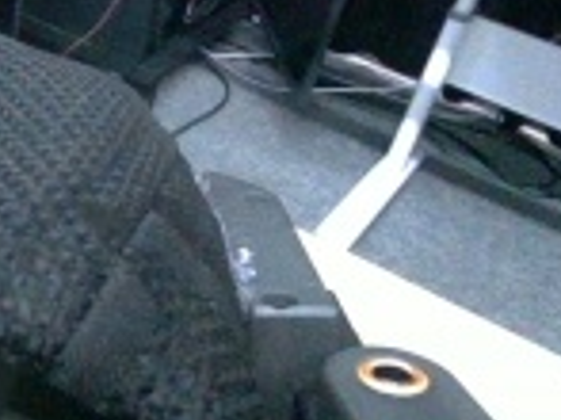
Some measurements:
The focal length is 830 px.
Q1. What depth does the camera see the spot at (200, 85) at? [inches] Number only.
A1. 81

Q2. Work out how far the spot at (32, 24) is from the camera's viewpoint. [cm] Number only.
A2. 171

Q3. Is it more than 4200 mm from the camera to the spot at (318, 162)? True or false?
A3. False.

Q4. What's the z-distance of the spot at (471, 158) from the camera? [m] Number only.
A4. 2.10

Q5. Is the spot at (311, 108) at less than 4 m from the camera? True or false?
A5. True.

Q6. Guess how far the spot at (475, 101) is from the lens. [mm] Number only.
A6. 2259

